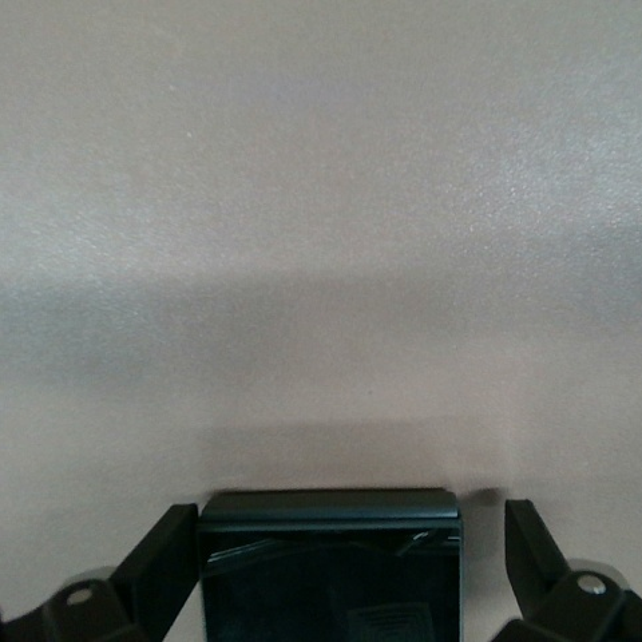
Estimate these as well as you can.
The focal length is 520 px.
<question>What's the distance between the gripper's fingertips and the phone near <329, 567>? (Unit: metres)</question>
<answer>around 0.027 metres</answer>
